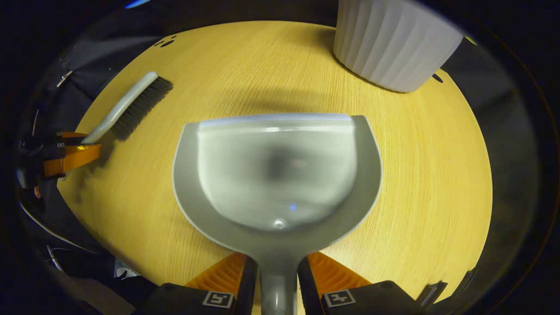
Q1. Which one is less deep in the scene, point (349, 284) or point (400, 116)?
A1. point (349, 284)

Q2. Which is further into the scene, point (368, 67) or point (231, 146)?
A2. point (368, 67)

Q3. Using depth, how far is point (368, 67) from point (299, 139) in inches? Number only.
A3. 7.4

